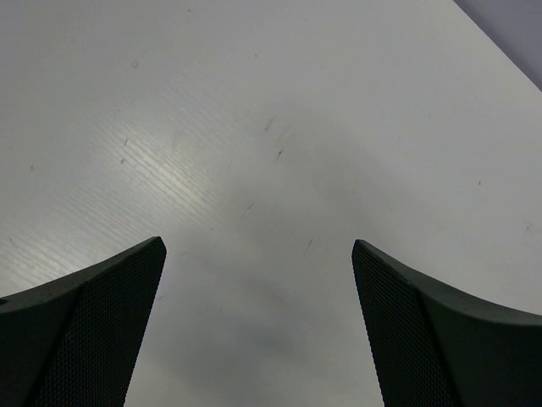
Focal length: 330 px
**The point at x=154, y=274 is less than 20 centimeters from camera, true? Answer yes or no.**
yes

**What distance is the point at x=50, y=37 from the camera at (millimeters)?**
259 millimeters

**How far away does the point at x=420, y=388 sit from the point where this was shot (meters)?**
0.082 meters

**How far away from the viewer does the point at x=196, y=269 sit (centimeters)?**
27.4 centimeters

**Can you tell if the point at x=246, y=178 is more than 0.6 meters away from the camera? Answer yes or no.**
no

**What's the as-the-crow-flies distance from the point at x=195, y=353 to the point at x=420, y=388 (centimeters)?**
22.6 centimeters

